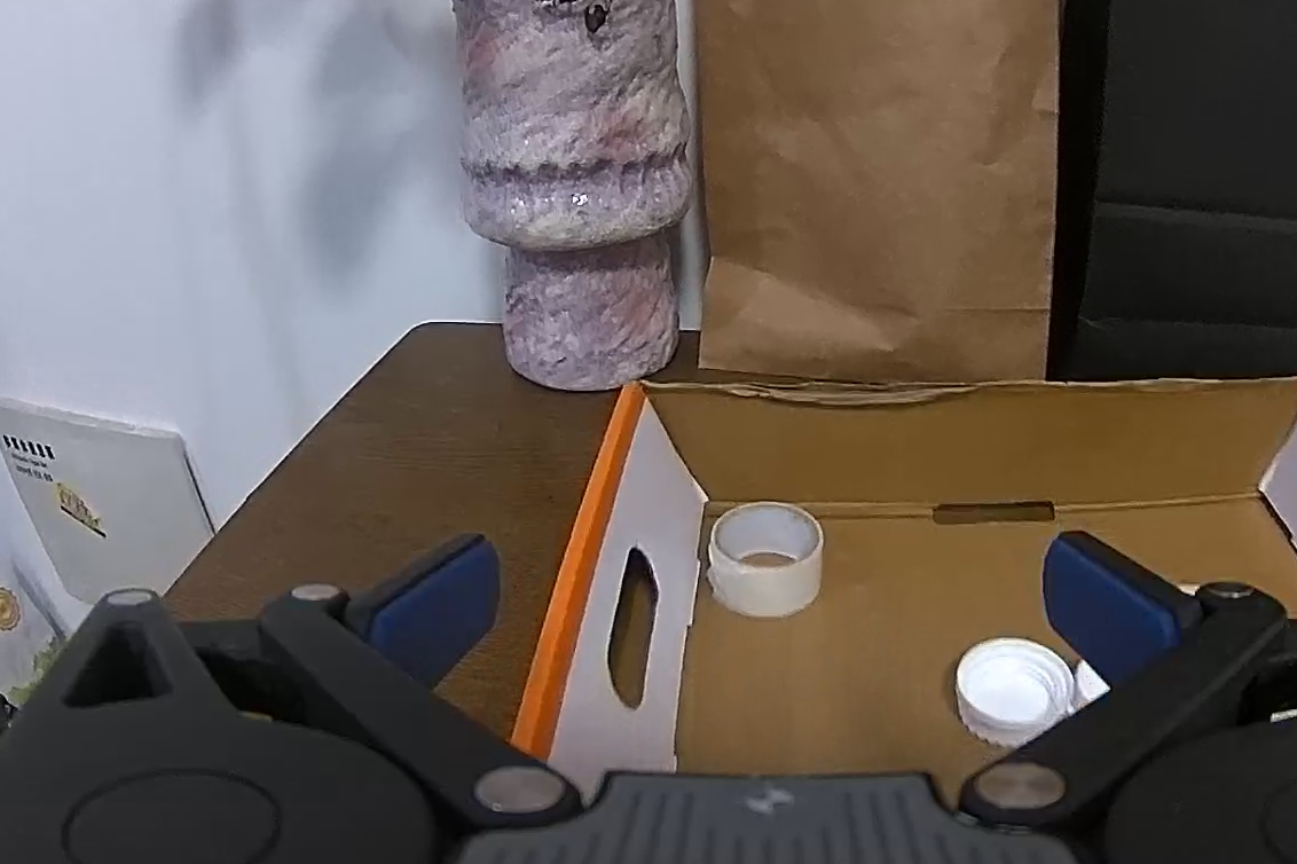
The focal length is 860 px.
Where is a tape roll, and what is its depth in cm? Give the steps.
Position in the image: (768, 544)
Endpoints: (709, 559), (820, 559)
Span in the image = 820 - 709 = 111 px
Real span: about 4.4 cm
Depth = focal length * real span / span in the image = 860 * 4.4 / 111 = 34.1 cm
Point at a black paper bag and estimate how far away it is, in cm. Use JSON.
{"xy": [1278, 26], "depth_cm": 36.9}
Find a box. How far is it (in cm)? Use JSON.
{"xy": [940, 493], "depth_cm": 38.7}
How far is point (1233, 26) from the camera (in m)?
0.37
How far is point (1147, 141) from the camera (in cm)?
40.2
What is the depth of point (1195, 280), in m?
0.43
